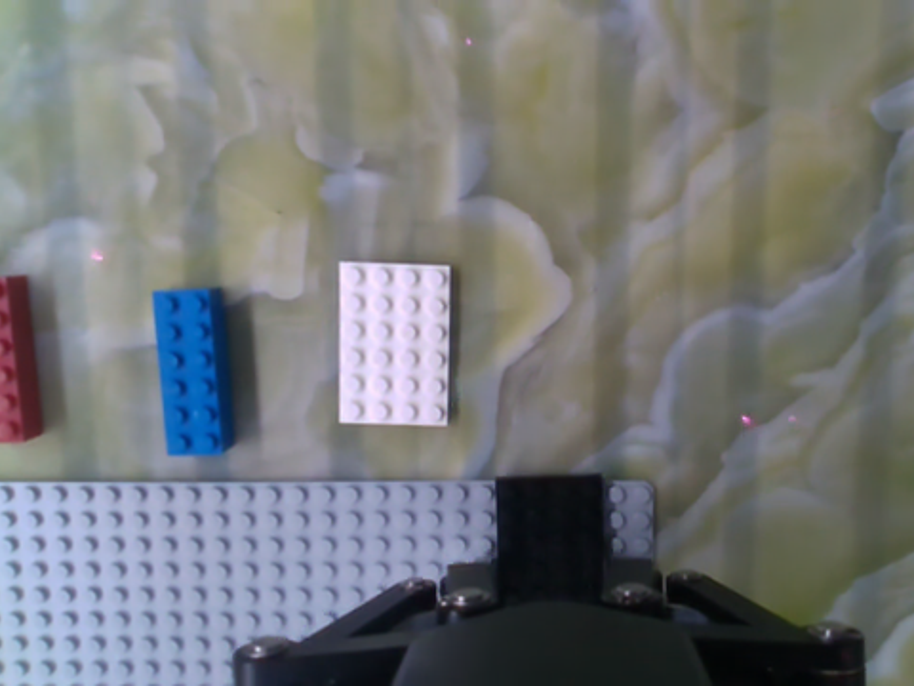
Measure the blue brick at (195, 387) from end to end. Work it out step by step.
True size ≈ 4.6 cm
Edges: (187, 291), (202, 454)
Size in the image = sqrt((202 - 187)^2 + (454 - 291)^2) = 164 px
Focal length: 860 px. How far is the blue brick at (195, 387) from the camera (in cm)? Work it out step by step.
Distance = focal length * true size / size in the image = 860 * 4.6 / 164 = 24.1 cm
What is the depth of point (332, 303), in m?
0.253
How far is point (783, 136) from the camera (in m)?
0.248
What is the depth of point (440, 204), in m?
0.250
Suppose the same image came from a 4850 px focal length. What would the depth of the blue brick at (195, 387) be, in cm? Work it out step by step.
Distance = focal length * true size / size in the image = 4850 * 4.6 / 164 = 136.0 cm
